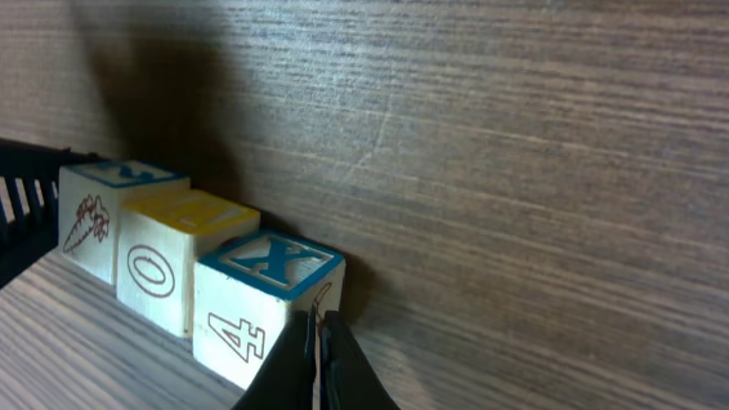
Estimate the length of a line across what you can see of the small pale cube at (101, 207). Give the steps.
Real size ≈ 3.7 cm
Edges: (64, 255), (137, 161)
Apparent size = √((137 − 64)² + (255 − 161)²) = 119 px
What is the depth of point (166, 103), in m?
0.144
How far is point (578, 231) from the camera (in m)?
0.092
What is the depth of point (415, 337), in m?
0.113
